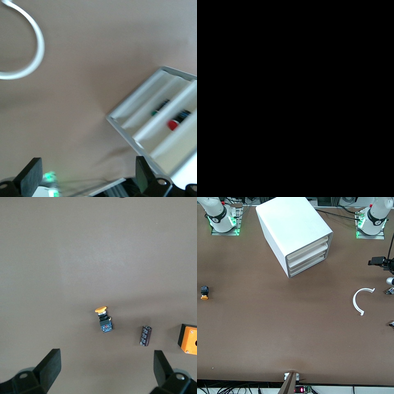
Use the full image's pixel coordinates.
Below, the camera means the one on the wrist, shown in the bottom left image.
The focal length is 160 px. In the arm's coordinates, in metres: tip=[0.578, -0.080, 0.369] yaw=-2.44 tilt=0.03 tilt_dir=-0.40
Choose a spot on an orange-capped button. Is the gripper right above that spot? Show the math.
Orange-capped button: pixel (103, 318)
Spot straight below the gripper: (116, 303)
Error right in the image: about -0.040 m
Error up in the image: about -0.045 m
Image right, in the arm's axes = (cos(yaw), sin(yaw)) = (cos(-2.44), sin(-2.44)) = (-0.764, -0.645)
Image up, in the arm's axes = (-sin(yaw), cos(yaw)) = (0.645, -0.764)
Move = error right * image right + error up * image up = -0.040 * (-0.764, -0.645) + (-0.045) * (0.645, -0.764) = (0.002, 0.060) m
Goal = tip + move = (0.578, -0.080) + (0.002, 0.060) = (0.580, -0.020) m
Distance to move = sqrt(0.002^2 + 0.060^2) = 0.060 m
Lined up (within 0.02 m)? 0.060 >= 0.02, so no
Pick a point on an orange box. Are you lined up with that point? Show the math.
Orange box: pixel (195, 340)
Spot straight below the gripper: (116, 303)
Error right in the image: about 0.242 m
Error up in the image: about -0.110 m
Image right, in the arm's axes = (cos(yaw), sin(yaw)) = (cos(-2.44), sin(-2.44)) = (-0.764, -0.645)
Image up, in the arm's axes = (-sin(yaw), cos(yaw)) = (0.645, -0.764)
Move = error right * image right + error up * image up = 0.242 * (-0.764, -0.645) + (-0.110) * (0.645, -0.764) = (-0.256, -0.072) m
Goal = tip + move = (0.578, -0.080) + (-0.256, -0.072) = (0.322, -0.152) m
Distance to move = sqrt((-0.256)^2 + (-0.072)^2) = 0.266 m
Lined up (within 0.02 m)? 0.266 >= 0.02, so no
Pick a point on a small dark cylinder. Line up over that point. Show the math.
Small dark cylinder: pixel (145, 335)
Spot straight below the gripper: (116, 303)
Error right in the image: about 0.095 m
Error up in the image: about -0.104 m
Image right, in the arm's axes = (cos(yaw), sin(yaw)) = (cos(-2.44), sin(-2.44)) = (-0.764, -0.645)
Image up, in the arm's axes = (-sin(yaw), cos(yaw)) = (0.645, -0.764)
Move = error right * image right + error up * image up = 0.095 * (-0.764, -0.645) + (-0.104) * (0.645, -0.764) = (-0.140, 0.018) m
Goal = tip + move = (0.578, -0.080) + (-0.140, 0.018) = (0.438, -0.062) m
Distance to move = sqrt((-0.140)^2 + 0.018^2) = 0.141 m
Already lined up (within 0.02 m)? 0.141 >= 0.02, so no
